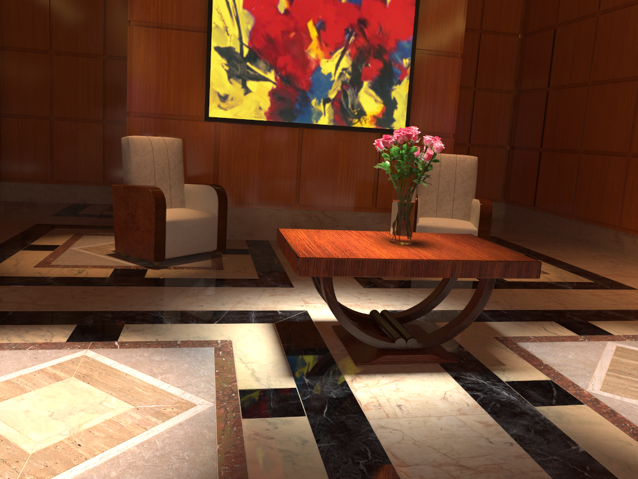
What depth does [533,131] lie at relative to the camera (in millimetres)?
7631

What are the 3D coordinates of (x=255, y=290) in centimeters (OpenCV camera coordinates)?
(-43, 49, 373)

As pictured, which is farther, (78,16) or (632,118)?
(78,16)

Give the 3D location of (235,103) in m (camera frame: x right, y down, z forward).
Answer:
(-0.78, -1.06, 5.14)

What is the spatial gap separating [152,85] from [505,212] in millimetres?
5596

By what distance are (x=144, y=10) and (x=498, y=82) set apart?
5186mm

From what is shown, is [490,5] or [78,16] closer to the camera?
[78,16]

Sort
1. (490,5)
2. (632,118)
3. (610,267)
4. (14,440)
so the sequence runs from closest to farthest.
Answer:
(14,440) → (610,267) → (632,118) → (490,5)

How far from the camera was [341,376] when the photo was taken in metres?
2.46

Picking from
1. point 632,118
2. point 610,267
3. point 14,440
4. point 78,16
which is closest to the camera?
point 14,440

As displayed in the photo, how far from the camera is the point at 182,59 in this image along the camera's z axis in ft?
16.6

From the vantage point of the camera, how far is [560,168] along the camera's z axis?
703 centimetres

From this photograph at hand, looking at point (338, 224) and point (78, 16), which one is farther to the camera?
point (78, 16)

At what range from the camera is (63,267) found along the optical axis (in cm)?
401

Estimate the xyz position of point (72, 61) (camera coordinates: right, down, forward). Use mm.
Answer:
(-3062, -1936, 6860)

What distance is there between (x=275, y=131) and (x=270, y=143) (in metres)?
0.12

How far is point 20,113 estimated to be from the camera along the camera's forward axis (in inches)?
269

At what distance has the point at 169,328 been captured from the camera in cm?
292

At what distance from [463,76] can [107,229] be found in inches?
207

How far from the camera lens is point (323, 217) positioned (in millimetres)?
5578

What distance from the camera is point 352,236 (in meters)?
2.97

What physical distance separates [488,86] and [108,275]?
613cm

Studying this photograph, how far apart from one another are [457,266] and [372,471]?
1056mm
